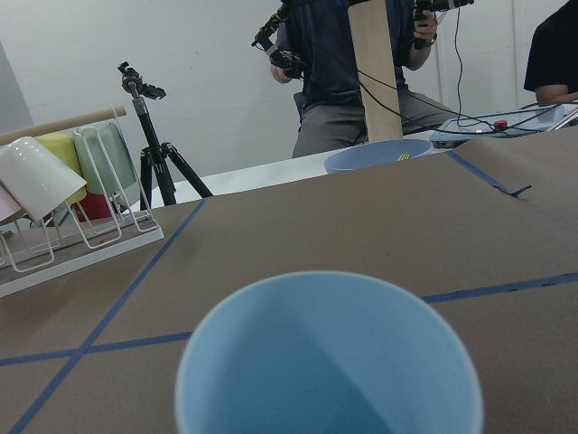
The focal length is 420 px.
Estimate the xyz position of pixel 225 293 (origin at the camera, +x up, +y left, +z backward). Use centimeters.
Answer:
(-6.7, 5.8, -38.0)

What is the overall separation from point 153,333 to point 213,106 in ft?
7.490

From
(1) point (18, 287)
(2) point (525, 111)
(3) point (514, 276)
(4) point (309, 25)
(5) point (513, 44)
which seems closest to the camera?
(3) point (514, 276)

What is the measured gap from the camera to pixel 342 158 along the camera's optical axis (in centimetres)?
82.5

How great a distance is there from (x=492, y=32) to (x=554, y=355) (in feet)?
8.281

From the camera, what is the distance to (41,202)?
1.589 ft

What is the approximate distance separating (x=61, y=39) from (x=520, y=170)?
8.613 ft

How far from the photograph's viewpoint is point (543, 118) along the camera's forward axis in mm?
1009

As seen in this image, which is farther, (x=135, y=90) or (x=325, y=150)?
(x=325, y=150)

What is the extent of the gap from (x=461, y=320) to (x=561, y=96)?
4.869 feet

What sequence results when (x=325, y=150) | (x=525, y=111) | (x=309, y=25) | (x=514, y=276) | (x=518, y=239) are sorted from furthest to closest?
(x=309, y=25) → (x=325, y=150) → (x=525, y=111) → (x=518, y=239) → (x=514, y=276)

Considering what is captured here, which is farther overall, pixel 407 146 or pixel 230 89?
pixel 230 89

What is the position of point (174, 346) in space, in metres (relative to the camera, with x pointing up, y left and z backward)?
(-0.097, 0.087, -0.319)

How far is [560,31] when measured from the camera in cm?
142.6

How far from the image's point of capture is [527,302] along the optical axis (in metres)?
0.277

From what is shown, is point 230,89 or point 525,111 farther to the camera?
point 230,89

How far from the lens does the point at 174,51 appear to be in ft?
7.776

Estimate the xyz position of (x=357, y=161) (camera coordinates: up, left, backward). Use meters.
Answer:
(0.115, -0.135, -0.835)

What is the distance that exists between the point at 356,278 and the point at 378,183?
42.1 cm

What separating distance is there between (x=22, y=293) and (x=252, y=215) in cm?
28.8

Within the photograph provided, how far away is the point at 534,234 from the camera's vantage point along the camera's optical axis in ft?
1.176

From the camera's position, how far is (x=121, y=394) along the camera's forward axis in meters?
0.280

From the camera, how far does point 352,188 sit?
585 mm
